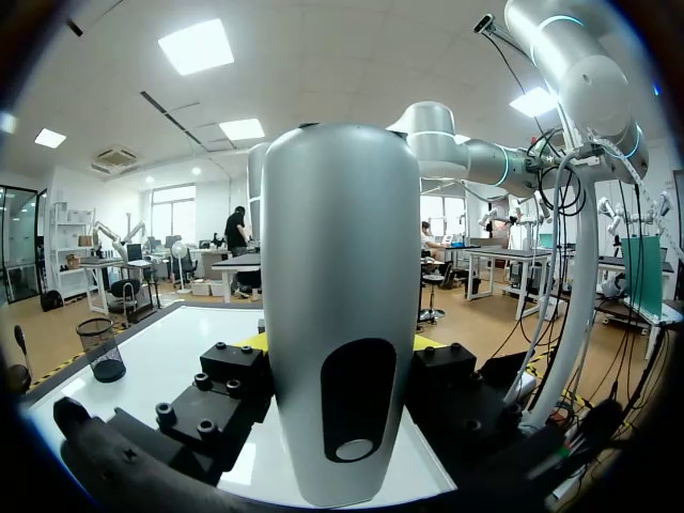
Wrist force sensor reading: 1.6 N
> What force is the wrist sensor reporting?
1.6 N
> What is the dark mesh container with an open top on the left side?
A wire mesh bin
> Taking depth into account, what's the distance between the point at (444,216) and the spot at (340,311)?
The Euclidean distance from the point at (444,216) to the spot at (340,311) measures 5.3 m.
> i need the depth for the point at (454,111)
The scene depth at the point at (454,111) is 2.3 m.
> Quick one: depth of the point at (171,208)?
From where the picture was taken, the point at (171,208) is about 4.7 m away.
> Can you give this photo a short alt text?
A wide-angle view from a robot's gripper shows a large silver object held over a white tabletop in a robotics lab.
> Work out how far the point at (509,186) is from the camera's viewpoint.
Seen from the camera, the point at (509,186) lies at a depth of 0.5 m.
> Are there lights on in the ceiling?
Yes, several panels are lit.
